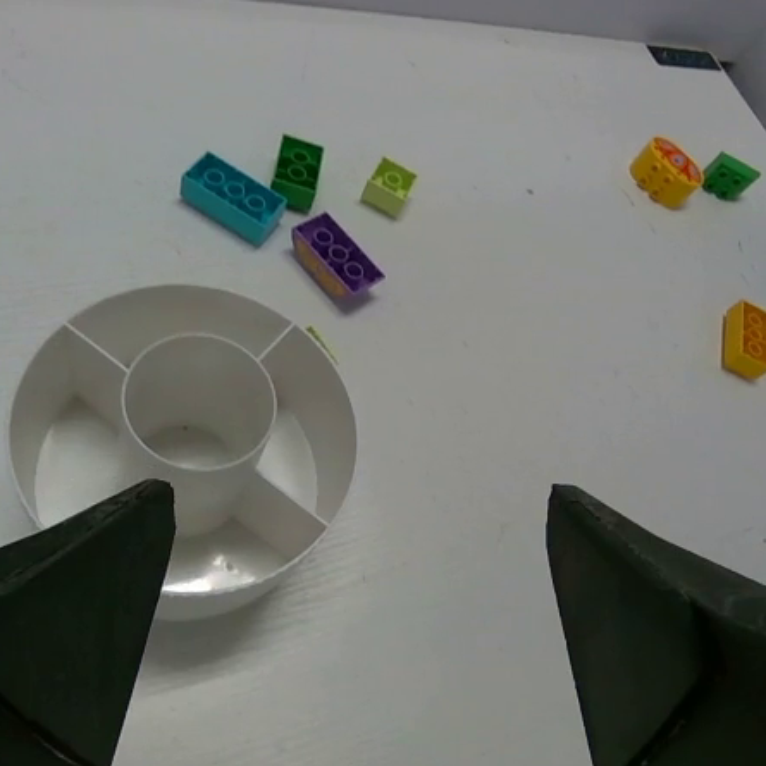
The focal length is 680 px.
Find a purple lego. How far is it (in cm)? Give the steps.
Location: (331, 257)
Edges: (301, 224), (362, 292)
Size in the image = sqrt((362 - 301)^2 + (292 - 224)^2) = 91 px
Physical size: about 6.2 cm
Depth = focal length * physical size / size in the image = 680 * 6.2 / 91 = 46.3 cm
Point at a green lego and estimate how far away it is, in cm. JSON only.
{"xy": [728, 176], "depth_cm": 66.3}
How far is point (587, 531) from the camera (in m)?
0.119
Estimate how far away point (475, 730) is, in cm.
37.0
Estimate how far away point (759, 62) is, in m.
0.830
